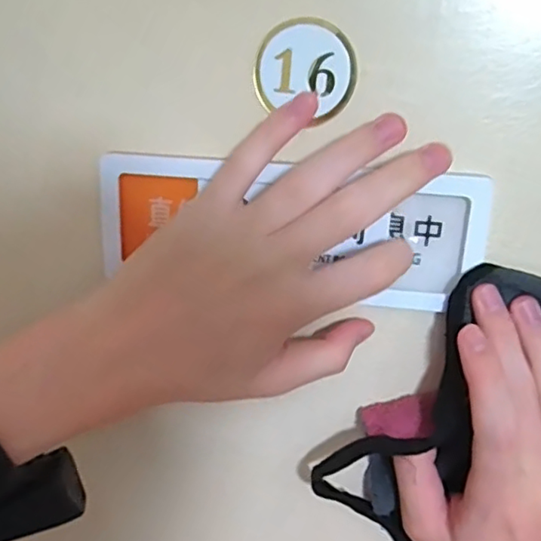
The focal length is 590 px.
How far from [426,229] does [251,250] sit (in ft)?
0.31

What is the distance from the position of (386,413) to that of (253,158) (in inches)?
6.06

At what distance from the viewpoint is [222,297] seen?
0.844 feet

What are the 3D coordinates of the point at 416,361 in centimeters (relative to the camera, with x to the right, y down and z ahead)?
(7.9, 4.9, 31.5)

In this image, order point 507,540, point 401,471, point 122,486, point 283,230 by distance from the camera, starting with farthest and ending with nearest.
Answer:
1. point 122,486
2. point 401,471
3. point 507,540
4. point 283,230

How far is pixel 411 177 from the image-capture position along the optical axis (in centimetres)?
24.3

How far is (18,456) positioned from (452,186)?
0.23 meters

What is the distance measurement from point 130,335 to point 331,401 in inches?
5.11

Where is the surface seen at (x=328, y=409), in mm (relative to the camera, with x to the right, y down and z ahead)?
(33, 80, 335)

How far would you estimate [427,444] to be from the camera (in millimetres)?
287

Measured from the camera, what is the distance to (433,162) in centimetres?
24.8

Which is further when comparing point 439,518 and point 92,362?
point 439,518

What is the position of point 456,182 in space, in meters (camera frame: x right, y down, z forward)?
(0.089, -0.042, 0.279)

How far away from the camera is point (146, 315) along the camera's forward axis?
0.26 m

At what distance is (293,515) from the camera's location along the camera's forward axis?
1.173 ft

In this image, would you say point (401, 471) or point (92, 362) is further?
point (401, 471)

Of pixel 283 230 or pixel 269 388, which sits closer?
pixel 283 230

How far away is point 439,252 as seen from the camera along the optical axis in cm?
29.4

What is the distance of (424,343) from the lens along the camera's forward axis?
1.021ft

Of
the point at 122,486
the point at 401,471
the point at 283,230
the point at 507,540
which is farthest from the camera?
the point at 122,486

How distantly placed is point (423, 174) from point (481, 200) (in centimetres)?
4.8

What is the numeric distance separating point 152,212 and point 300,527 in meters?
0.21

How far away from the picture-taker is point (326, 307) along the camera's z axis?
25.8 cm
